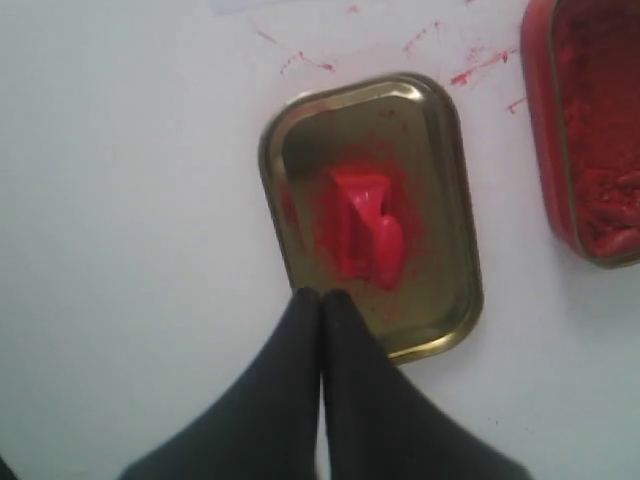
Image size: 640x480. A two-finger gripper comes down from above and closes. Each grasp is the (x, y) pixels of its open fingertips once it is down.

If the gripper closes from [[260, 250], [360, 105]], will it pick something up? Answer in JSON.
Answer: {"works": false, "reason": "misses"}

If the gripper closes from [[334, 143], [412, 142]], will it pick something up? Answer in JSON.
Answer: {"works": false, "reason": "misses"}

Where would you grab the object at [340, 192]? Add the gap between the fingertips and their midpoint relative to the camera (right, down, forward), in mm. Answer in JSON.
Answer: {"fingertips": [[328, 246], [409, 242]], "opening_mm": 34, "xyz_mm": [21, 10, 203]}

